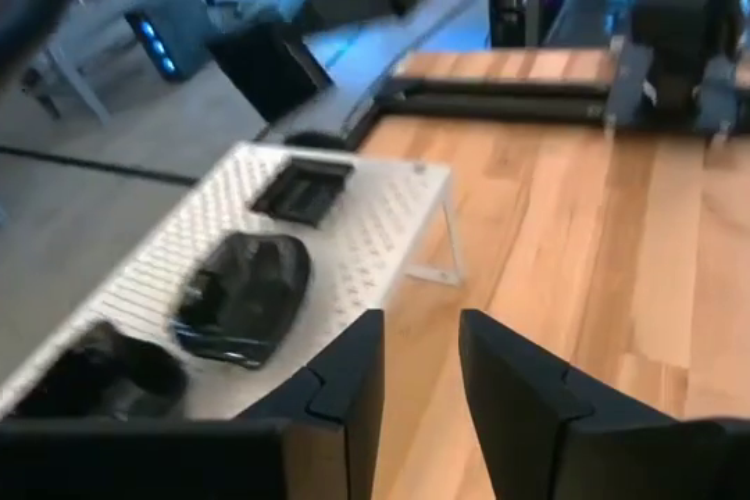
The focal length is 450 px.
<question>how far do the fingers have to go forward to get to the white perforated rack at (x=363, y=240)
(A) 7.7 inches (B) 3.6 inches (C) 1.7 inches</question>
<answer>A</answer>
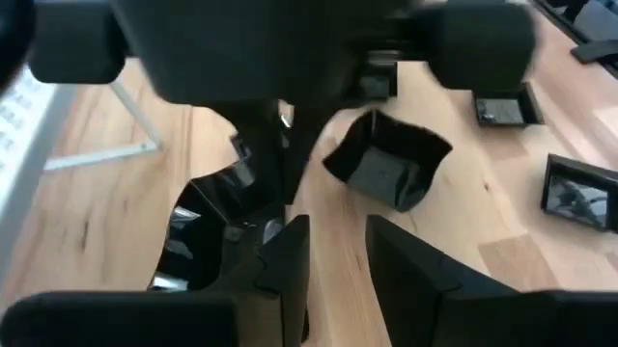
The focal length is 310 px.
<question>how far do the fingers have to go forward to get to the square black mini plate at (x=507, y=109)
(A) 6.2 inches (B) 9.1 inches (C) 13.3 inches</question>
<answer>B</answer>
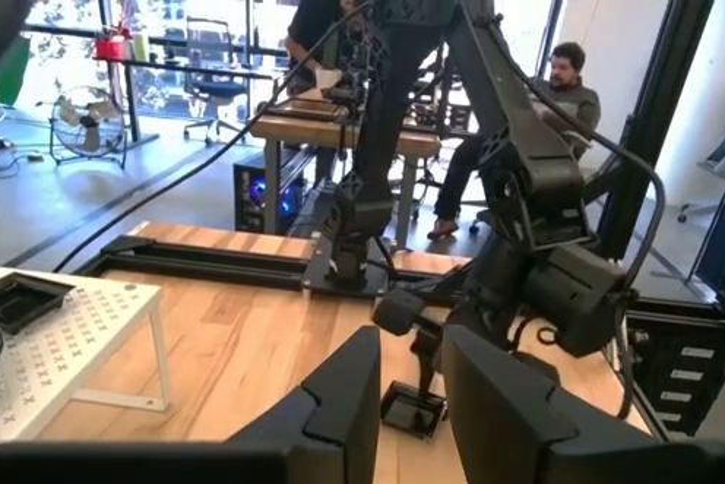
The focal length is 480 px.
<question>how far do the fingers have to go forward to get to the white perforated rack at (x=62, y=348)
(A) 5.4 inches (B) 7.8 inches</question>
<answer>B</answer>
